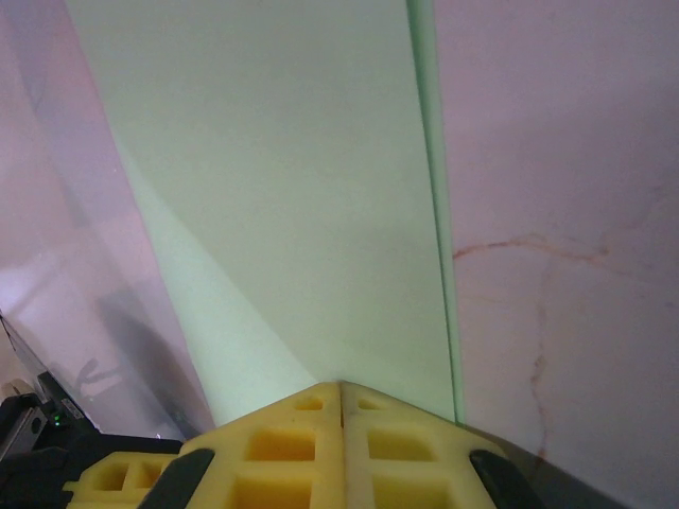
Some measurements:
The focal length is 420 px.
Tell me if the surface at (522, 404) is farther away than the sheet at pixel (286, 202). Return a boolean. false
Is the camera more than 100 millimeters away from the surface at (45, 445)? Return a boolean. true
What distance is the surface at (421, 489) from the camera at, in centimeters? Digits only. 5.9
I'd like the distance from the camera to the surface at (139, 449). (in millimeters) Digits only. 154
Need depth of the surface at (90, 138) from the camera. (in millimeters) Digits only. 142
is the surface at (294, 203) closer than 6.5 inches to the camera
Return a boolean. true
